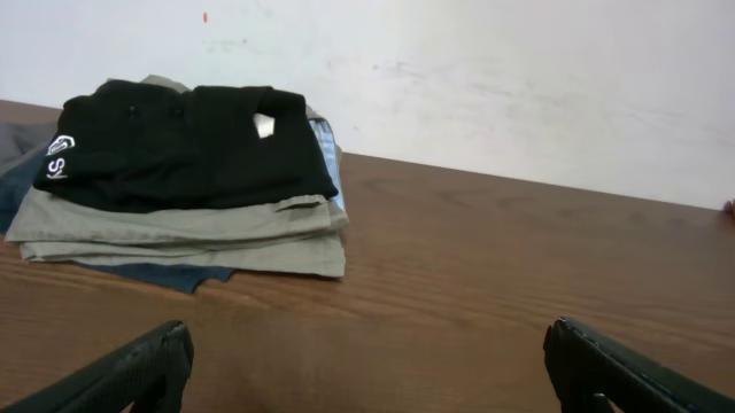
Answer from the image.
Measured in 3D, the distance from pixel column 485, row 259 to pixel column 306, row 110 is 27.3 cm.
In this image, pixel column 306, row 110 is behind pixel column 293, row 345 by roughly 15.7 cm.
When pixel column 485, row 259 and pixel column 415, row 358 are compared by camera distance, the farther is pixel column 485, row 259.
